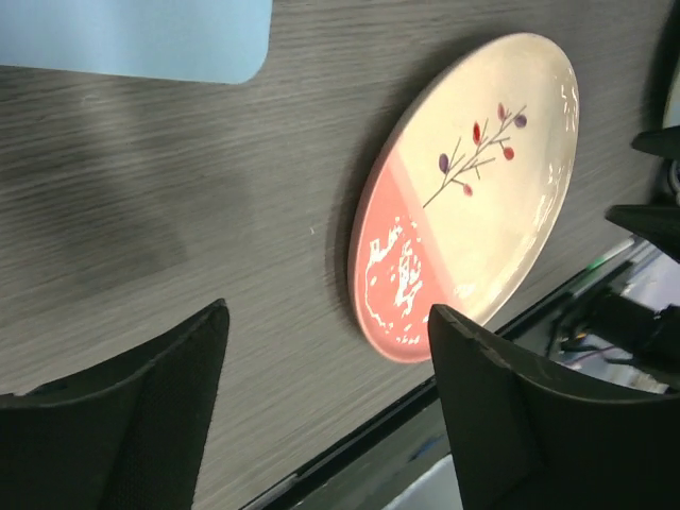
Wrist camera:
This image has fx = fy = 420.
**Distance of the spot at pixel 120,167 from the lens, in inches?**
5.2 in, roughly.

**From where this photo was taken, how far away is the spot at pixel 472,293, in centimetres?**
Depth: 31.0 cm.

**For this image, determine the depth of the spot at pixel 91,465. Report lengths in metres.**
Estimated at 0.064 m.

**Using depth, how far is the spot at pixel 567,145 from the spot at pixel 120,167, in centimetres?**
It comes to 28.5 cm.

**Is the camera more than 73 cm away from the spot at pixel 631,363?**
No.

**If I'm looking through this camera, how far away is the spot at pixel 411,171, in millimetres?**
Its depth is about 209 mm.

